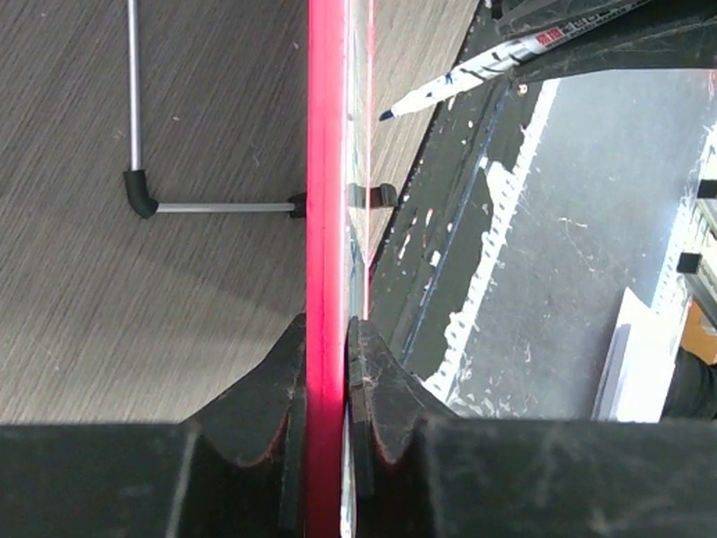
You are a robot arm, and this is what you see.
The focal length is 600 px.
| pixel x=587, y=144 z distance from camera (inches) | 24.4 |
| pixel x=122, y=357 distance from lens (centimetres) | 31.3 |
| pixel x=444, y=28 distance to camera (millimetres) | 458 |
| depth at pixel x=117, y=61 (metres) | 0.295 |
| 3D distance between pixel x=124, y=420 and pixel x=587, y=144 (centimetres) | 51.4 |
